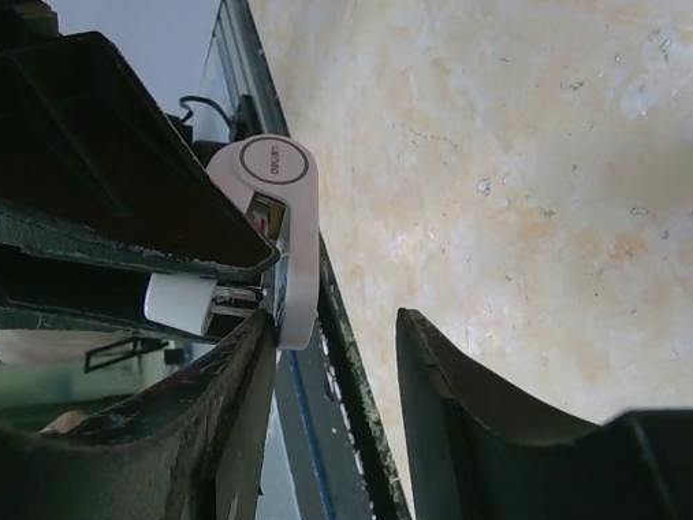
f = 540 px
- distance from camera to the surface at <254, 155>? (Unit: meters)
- Its depth is about 0.159 meters.
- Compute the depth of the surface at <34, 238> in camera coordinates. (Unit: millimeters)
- Approximately 119 millimeters.
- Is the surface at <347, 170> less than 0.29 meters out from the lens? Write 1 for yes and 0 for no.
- 0
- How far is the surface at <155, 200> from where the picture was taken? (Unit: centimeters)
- That's 13.2 centimeters.
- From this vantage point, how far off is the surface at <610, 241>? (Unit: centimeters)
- It's about 20.4 centimeters away.
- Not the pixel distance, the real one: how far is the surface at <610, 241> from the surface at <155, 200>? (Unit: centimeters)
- roughly 16.5 centimeters
